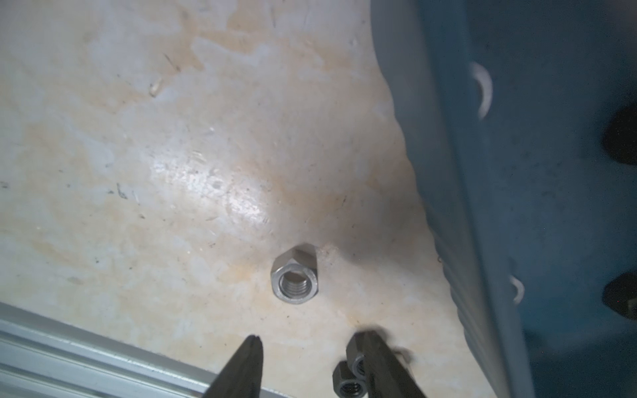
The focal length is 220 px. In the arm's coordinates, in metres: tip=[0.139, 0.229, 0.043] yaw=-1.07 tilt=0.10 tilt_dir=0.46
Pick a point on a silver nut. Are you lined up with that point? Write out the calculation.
Silver nut: at (293, 274)
Going straight down, the gripper lands at: (315, 295)
Gap right in the picture ≈ -0.012 m
Gap up in the picture ≈ 0.008 m
Picture right, in the arm's axes = (cos(yaw), sin(yaw)) = (cos(-1.07), sin(-1.07)) = (0.480, -0.877)
Picture up, in the arm's axes = (-sin(yaw), cos(yaw)) = (0.877, 0.480)
Move = gap right × picture right + gap up × picture up = -0.012 × (0.480, -0.877) + 0.008 × (0.877, 0.480) = (0.001, 0.014) m
Goal = tip + move = (0.139, 0.229) + (0.001, 0.014) = (0.140, 0.243) m
Length of the move = √(0.001² + 0.014²) = 0.014 m
Lined up (within 0.02 m)? 0.014 < 0.02, so yes
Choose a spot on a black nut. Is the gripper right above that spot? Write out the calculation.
Black nut: at (355, 346)
Going straight down, the gripper lands at: (315, 295)
Gap right in the picture ≈ 0.025 m
Gap up in the picture ≈ -0.041 m
Picture right, in the arm's axes = (cos(yaw), sin(yaw)) = (cos(-1.07), sin(-1.07)) = (0.480, -0.877)
Picture up, in the arm's axes = (-sin(yaw), cos(yaw)) = (0.877, 0.480)
Move = gap right × picture right + gap up × picture up = 0.025 × (0.480, -0.877) + (-0.041) × (0.877, 0.480) = (-0.024, -0.042) m
Goal = tip + move = (0.139, 0.229) + (-0.024, -0.042) = (0.115, 0.187) m
Length of the move = √((-0.024)² + (-0.042)²) = 0.048 m
Lined up (within 0.02 m)? 0.048 ≥ 0.02, so no
